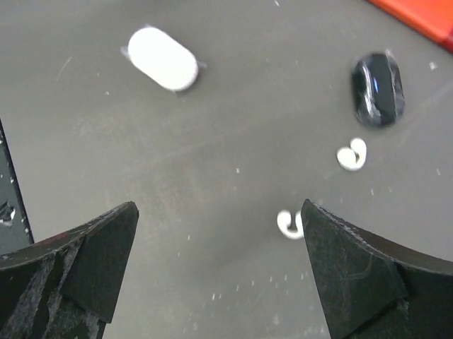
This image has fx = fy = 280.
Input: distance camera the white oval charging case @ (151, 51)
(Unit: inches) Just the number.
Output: 9.5
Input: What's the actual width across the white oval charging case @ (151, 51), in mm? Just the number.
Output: 39
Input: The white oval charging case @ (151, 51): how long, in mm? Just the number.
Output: 67
